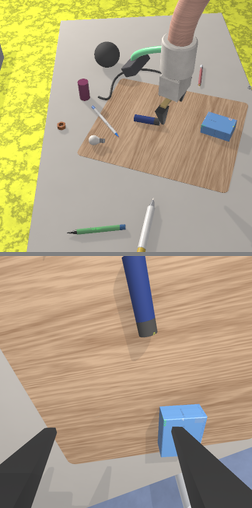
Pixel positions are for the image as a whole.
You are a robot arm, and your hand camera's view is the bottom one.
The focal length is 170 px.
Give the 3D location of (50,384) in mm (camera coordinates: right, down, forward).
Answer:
(-90, 3, 200)

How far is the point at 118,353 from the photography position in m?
0.182

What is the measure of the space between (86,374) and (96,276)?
3.88 inches

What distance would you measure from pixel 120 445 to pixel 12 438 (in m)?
0.160

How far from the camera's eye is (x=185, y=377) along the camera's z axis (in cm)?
19.9

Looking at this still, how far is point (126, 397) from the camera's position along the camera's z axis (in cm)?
21.3

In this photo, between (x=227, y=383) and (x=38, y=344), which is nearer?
(x=38, y=344)

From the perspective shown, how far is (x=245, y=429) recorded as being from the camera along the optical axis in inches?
9.75

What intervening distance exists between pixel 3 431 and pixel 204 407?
283mm

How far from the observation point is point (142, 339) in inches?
6.90

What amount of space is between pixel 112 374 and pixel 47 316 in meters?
0.087

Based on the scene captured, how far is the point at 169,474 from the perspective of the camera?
30.3 centimetres

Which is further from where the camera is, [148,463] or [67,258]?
[148,463]

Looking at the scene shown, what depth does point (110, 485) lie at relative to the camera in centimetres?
31.6

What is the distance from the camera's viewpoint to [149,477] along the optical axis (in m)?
0.306

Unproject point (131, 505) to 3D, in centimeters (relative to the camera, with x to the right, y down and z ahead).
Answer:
(1.7, 39.7, 53.4)

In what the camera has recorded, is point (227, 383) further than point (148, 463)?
No
